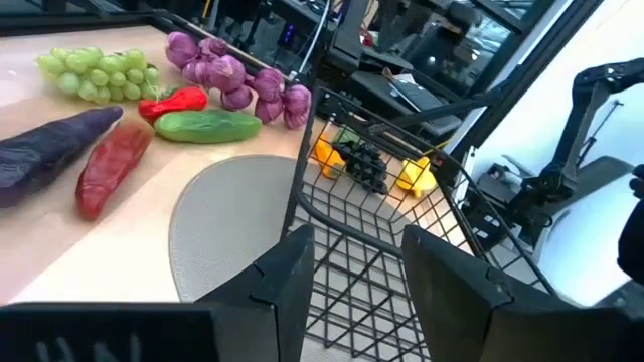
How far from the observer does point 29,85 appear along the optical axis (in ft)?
1.146

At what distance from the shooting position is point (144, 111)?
378 mm

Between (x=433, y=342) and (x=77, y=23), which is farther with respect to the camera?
(x=77, y=23)

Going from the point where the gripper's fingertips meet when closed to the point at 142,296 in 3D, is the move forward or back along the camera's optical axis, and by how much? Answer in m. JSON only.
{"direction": "forward", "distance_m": 0.119}

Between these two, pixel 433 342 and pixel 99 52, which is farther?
pixel 99 52

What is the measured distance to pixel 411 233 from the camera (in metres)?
0.096

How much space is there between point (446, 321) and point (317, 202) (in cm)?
38.4

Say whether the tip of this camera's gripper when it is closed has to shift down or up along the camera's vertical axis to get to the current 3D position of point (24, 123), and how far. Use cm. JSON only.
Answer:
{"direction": "up", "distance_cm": 7.5}

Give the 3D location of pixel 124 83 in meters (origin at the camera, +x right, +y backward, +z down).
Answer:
(-0.239, -0.384, -0.118)

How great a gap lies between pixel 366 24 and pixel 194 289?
487mm

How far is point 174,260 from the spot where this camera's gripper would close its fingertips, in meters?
0.212

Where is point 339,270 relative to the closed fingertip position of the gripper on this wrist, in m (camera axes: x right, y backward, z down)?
(0.006, -0.254, 0.080)

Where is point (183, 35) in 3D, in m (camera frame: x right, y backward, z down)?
(-0.226, -0.517, -0.235)

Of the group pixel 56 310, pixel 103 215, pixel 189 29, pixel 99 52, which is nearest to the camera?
pixel 56 310

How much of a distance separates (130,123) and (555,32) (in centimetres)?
74.7

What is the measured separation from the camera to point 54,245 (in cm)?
22.4

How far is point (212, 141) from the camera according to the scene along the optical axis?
43.4 centimetres

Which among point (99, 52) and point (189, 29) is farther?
point (189, 29)

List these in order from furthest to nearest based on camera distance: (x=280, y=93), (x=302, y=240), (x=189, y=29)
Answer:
1. (x=189, y=29)
2. (x=280, y=93)
3. (x=302, y=240)

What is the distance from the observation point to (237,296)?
6.1 cm

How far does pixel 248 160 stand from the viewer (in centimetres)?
48.2

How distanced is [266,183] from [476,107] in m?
0.528

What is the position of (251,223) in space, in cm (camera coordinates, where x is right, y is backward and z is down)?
(-8.3, -36.3, 4.6)

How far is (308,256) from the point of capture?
8.9 centimetres

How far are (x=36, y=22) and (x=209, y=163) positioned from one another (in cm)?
29.3

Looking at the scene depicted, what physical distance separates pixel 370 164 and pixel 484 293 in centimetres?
46.9

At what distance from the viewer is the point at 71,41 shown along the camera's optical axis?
47.6 centimetres
